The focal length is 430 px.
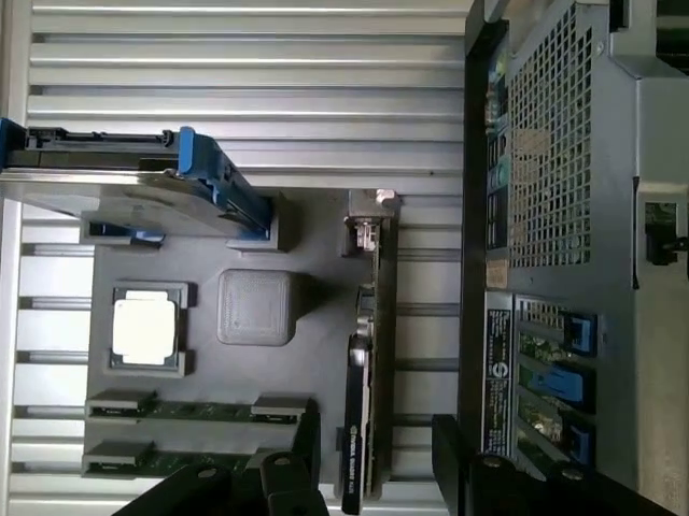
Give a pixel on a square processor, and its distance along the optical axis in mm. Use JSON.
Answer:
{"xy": [144, 326], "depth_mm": 285}

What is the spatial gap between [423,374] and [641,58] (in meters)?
0.222

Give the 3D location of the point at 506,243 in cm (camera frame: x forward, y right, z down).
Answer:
(24.8, 9.6, -1.2)

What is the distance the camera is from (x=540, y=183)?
0.674 feet

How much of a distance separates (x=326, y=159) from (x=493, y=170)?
11.6cm

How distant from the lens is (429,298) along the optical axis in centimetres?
30.4

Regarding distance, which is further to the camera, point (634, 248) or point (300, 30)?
point (300, 30)

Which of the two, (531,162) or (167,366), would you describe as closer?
(531,162)

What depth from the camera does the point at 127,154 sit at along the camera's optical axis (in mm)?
152

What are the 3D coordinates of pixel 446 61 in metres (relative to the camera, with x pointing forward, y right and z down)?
(0.310, 0.076, -0.148)

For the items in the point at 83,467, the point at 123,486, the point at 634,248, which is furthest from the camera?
the point at 123,486

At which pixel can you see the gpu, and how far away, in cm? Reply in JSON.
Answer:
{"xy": [367, 356], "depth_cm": 22.5}

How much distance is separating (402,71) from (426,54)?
22 millimetres

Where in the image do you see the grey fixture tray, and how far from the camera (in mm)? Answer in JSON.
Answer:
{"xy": [323, 258], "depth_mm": 301}

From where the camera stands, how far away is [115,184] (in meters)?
0.158

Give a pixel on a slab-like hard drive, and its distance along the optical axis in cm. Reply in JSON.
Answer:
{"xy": [118, 189], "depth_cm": 16.6}

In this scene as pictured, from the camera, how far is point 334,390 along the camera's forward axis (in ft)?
0.974

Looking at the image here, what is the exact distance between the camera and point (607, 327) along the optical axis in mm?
146

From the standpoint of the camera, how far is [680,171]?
0.131 metres

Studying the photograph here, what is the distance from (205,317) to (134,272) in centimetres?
6.1

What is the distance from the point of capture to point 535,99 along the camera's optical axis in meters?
0.214
